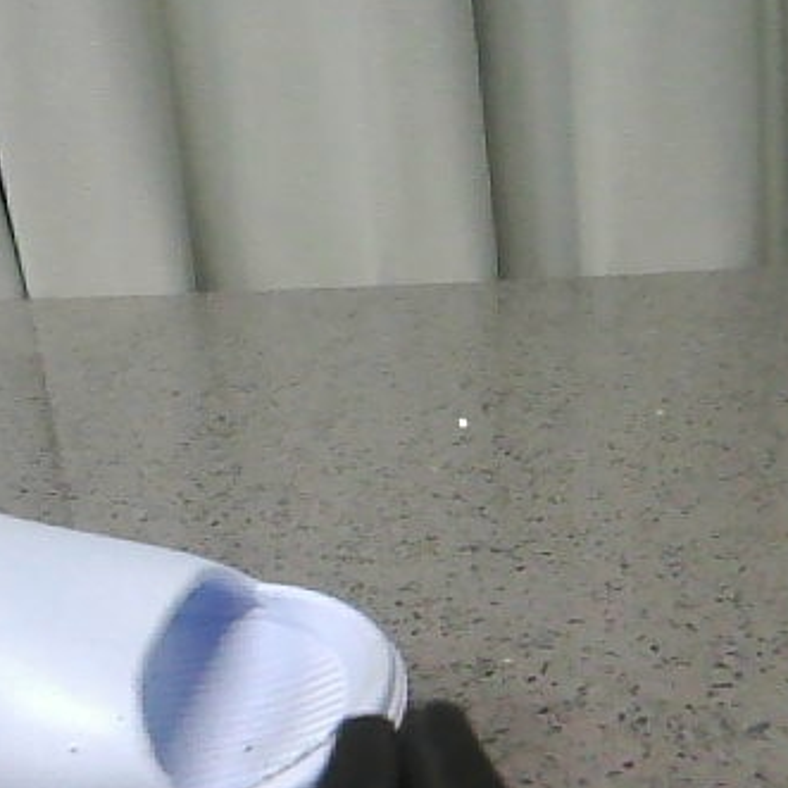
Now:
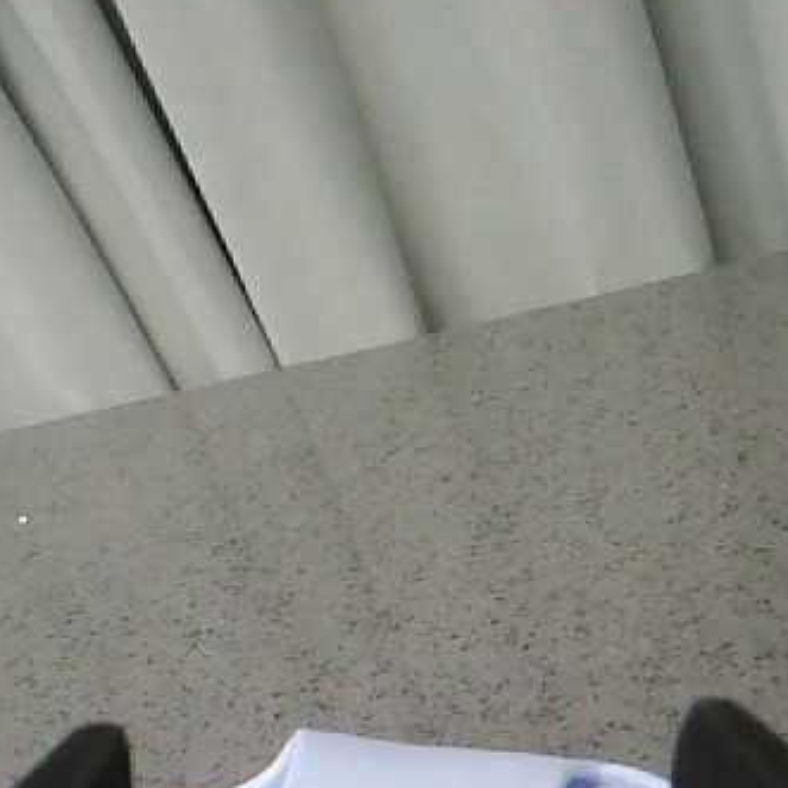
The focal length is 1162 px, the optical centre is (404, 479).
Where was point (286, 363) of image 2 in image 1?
[36, 295]
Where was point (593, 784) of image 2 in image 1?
[247, 604]
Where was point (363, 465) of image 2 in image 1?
[88, 375]
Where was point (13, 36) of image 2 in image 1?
out of view
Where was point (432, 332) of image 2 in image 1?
[200, 291]
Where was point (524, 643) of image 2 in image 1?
[215, 521]
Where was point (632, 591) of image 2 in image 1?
[344, 491]
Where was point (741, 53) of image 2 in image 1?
[554, 71]
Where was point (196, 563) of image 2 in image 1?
out of view
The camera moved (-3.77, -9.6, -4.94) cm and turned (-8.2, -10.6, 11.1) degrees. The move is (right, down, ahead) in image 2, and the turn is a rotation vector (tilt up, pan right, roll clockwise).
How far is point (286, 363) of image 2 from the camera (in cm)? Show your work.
Same point in image 1: (36, 295)
Lens distortion: small
With the camera's turn undone = (36, 295) rotated by (8.2, 10.6, -11.1) degrees = (210, 186)
Parallax in y = 186 - 363 = -177 px
Pixels from centre = 186 - 479 = -293 px
Depth = (focal length * move down - pixels from centre * move ahead) / parallax = (1162 * (-9.6) - (-293) * (-4.94)) / (-177) = (-11155.2 - 1447.42) / (-177) = -12602.62 / (-177) = 71.2 cm
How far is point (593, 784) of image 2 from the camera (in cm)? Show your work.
Same point in image 1: (247, 604)
Lens distortion: small
With the camera's turn undone = (247, 604) rotated by (8.2, 10.6, -11.1) degrees = (473, 444)
Parallax in y = 444 - 784 = -340 px
Pixels from centre = 444 - 479 = -35 px
Depth = (focal length * move down - pixels from centre * move ahead) / parallax = (1162 * (-9.6) - (-35) * (-4.94)) / (-340) = (-11155.2 - 172.9) / (-340) = -11328.1 / (-340) = 33.3 cm
